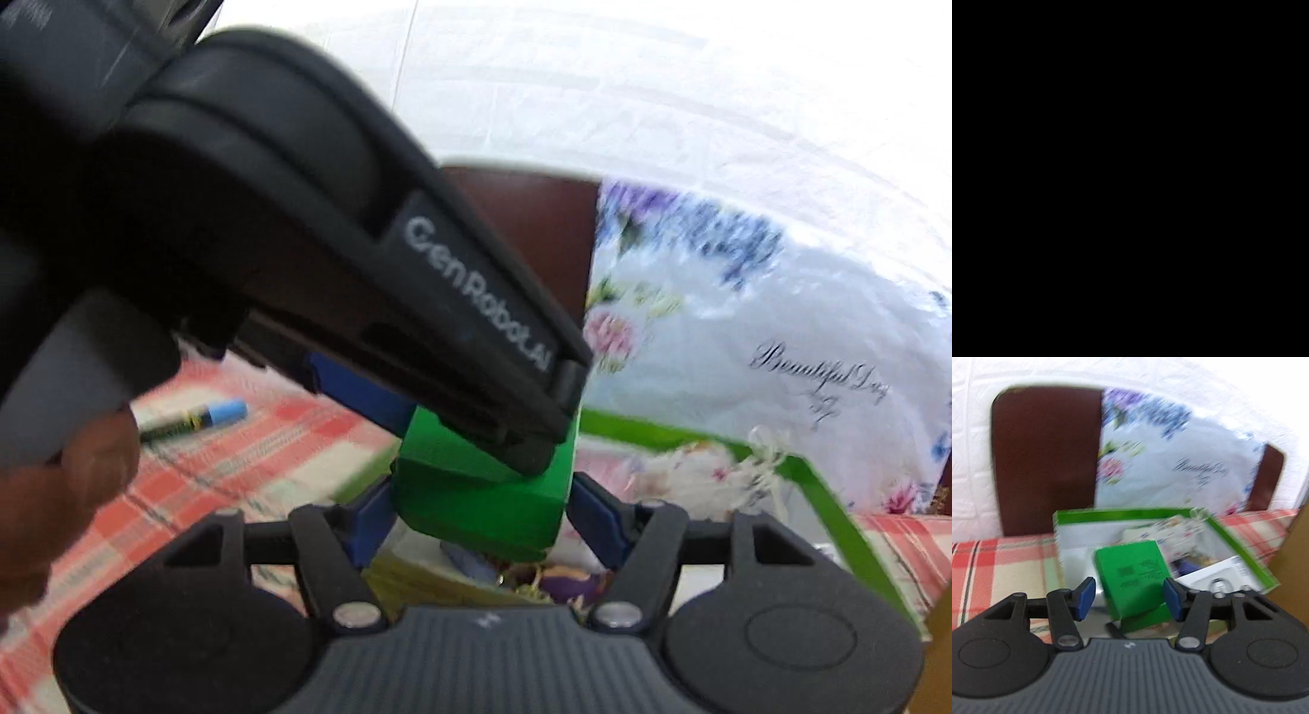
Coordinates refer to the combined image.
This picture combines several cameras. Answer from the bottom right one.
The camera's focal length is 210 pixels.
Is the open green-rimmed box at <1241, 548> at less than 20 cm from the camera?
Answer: no
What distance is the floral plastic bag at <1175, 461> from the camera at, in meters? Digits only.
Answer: 0.37
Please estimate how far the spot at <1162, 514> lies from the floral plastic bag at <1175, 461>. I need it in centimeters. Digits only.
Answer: 11
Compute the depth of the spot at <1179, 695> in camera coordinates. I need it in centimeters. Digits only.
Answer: 4
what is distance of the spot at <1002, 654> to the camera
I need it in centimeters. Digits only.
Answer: 5
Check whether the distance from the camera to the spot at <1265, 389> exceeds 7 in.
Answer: yes
